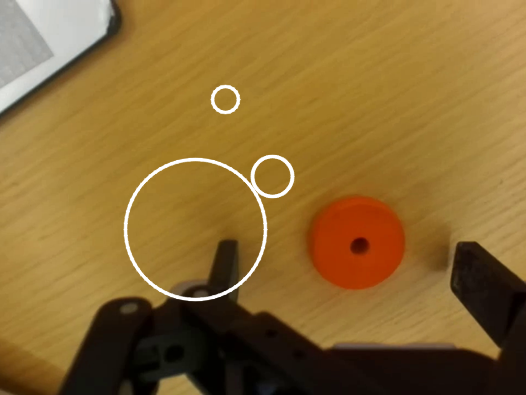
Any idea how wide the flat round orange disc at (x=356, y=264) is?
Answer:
about 3.5 centimeters
